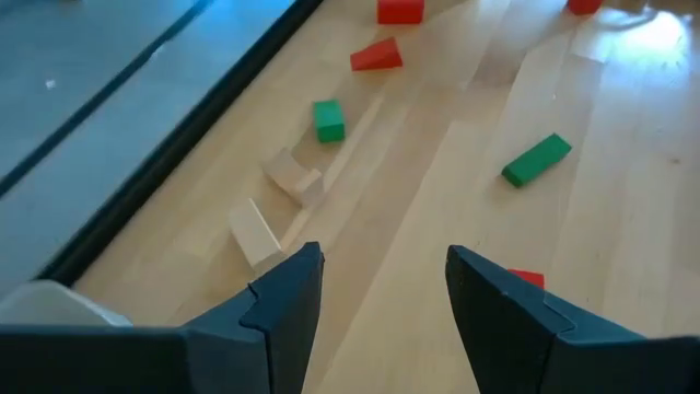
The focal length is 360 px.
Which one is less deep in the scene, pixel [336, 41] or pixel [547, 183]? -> It looks like pixel [547, 183] is nearer.
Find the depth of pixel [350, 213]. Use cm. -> Estimated at 35.3 cm.
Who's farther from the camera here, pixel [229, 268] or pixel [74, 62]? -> Pixel [74, 62] is further away.
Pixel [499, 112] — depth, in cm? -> That's 41.5 cm.
